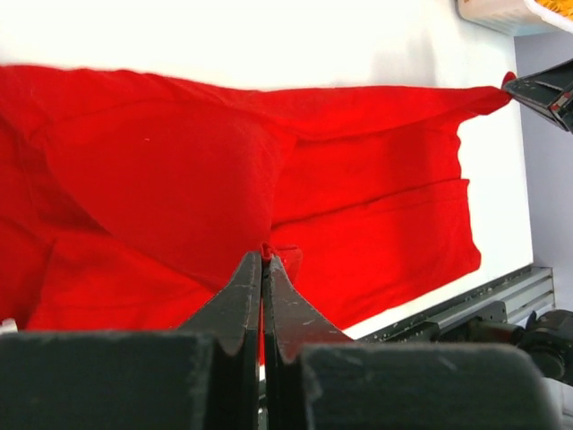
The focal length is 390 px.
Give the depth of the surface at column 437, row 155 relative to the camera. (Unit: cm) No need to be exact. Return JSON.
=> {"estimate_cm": 55}
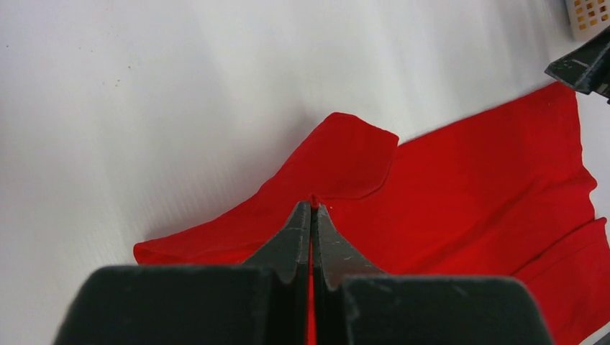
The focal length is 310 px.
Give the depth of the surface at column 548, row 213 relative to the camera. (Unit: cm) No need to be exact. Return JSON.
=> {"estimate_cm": 40}
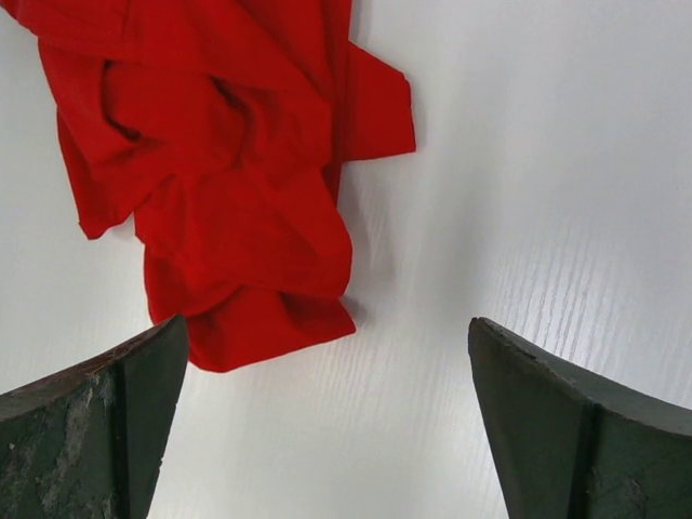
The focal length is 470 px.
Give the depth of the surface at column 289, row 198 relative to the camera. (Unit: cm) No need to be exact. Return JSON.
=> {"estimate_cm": 23}
